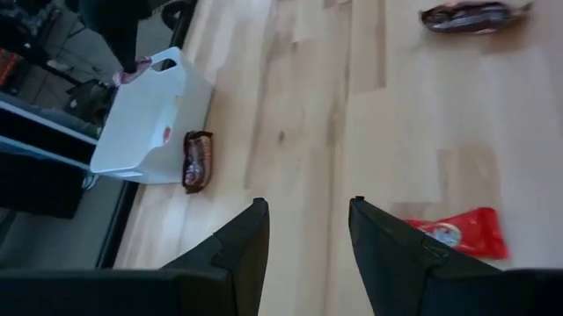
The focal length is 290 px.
how far apart the spot at (449, 232) and the spot at (27, 247)
[cm] -> Close to 343.5 centimeters.
Estimate the real-world distance between the spot at (310, 108) and the spot at (301, 116). [cm] -> I'd say 1.5 centimeters.
I'd like the distance from the camera to the spot at (27, 247). [cm] -> Maybe 253.3 centimeters.
